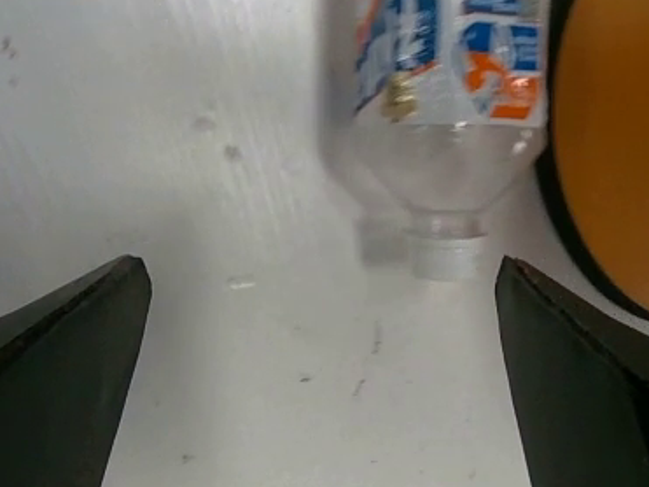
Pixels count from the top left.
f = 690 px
Operator: Pixel (450, 137) and the blue-label bottle seen at (450, 28): distance in cm? Just the number.
Robot: 3.7
Operator: please estimate depth for the blue-label bottle seen at (450, 28)
(in cm) Just the number.
Robot: 22.6
Operator: Can you tell how far pixel (60, 307) is from the camera in cm? Just the number.
Robot: 11.4
Operator: Please determine whether pixel (450, 137) is closer to the camera than pixel (334, 98).
Robot: yes
Operator: What's the camera's distance to pixel (114, 179) in cm? Just the number.
Robot: 25.4
Operator: camera to pixel (441, 228) distance pls
(in cm) Just the number.
Robot: 25.5
Operator: Depth to pixel (254, 272), please. (in cm) Just the number.
Robot: 27.8
